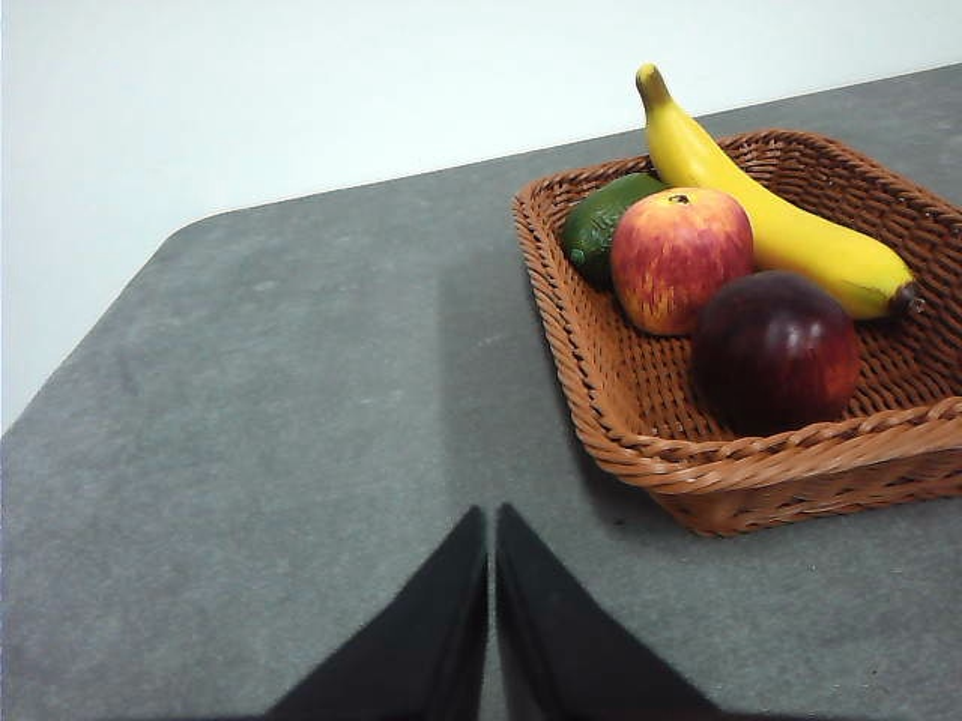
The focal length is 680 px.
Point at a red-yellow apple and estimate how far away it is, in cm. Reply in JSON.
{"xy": [683, 239], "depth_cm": 31.5}
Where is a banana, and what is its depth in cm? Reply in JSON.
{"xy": [860, 271], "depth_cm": 30.8}
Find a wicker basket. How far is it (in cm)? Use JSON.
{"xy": [890, 451], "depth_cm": 20.1}
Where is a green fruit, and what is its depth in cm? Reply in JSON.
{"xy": [592, 218], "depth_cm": 38.3}
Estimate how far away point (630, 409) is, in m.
0.291
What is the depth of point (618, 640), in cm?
7.9
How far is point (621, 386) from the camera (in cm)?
31.0
